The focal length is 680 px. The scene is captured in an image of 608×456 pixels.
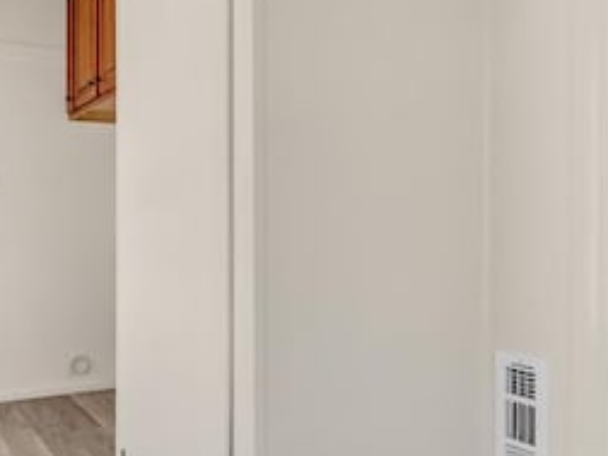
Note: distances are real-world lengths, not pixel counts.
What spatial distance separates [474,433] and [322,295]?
1.65 feet

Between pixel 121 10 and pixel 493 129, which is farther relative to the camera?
pixel 121 10

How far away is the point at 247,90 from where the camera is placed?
1328 millimetres

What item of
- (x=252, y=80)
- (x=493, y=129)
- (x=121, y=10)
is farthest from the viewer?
(x=121, y=10)

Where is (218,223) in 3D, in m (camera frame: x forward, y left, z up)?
(1.47, 0.19, 0.01)

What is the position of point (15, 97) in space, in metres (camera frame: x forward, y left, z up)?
(3.87, 1.70, 0.77)

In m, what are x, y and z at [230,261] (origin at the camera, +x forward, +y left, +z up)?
(1.41, 0.16, -0.07)

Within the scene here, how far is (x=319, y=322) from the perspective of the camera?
4.51 ft

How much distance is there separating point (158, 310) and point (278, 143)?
0.72 metres

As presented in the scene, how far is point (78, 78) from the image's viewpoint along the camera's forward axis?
3206 mm

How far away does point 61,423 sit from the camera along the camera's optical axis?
342 centimetres

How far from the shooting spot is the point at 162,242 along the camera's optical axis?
1793 mm

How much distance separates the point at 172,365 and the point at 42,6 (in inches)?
118

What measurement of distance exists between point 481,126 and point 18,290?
10.5 ft

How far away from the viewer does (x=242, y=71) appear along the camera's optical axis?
1.35 meters

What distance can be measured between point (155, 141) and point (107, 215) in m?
2.52

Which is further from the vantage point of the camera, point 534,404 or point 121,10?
point 121,10

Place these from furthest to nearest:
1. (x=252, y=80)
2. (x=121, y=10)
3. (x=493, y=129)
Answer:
(x=121, y=10) → (x=493, y=129) → (x=252, y=80)

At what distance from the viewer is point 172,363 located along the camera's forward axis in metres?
1.75

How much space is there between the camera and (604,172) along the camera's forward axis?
1.35 meters

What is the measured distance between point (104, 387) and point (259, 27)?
3.36 metres

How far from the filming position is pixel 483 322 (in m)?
1.56
